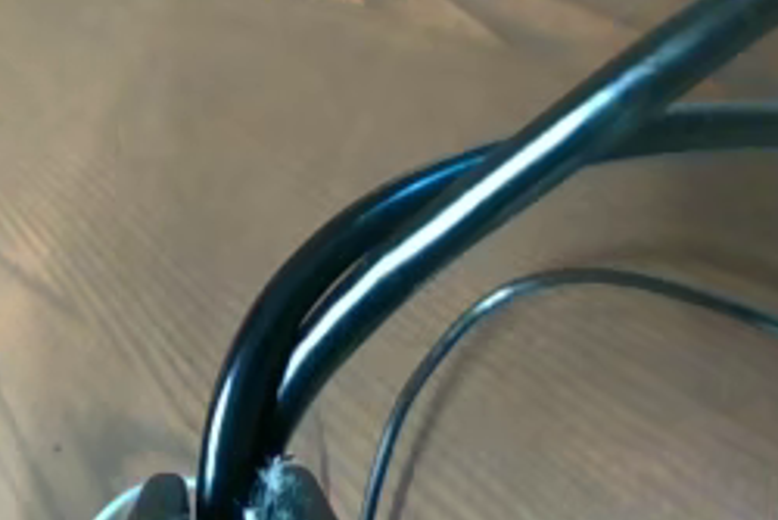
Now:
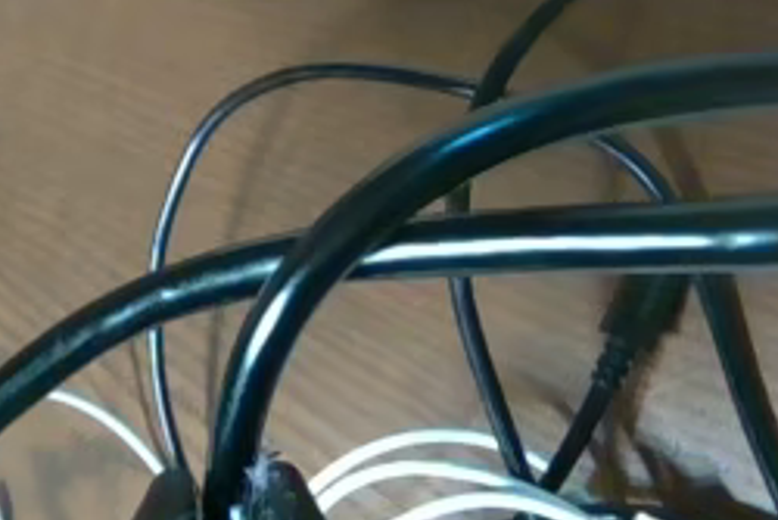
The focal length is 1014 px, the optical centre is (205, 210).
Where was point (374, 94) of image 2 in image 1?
[651, 287]
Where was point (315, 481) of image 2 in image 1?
out of view
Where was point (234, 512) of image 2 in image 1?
on the gripper
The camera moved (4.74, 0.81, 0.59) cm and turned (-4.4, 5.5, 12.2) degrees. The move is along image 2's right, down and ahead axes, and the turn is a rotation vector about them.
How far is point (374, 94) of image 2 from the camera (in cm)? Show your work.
Match in image 1: (651, 287)
Lens distortion: small
Without the rotation = (651, 287) rotated by (4.4, -5.5, -12.2) degrees = (538, 126)
Parallax in x = 538 − 374 = 164 px
Pixels from centre = 538 − 205 = 333 px
Depth = (focal length × move right − pixels from centre × move ahead) ÷ parallax = (1014 × 4.74 − 333 × 0.59) ÷ 164 = (4806.36 − 196.47) ÷ 164 = 4609.89 ÷ 164 = 28.1 cm
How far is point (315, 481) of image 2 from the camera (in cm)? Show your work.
Match in image 1: out of view, so can't triangulate
Depth ≈ 27.6 cm
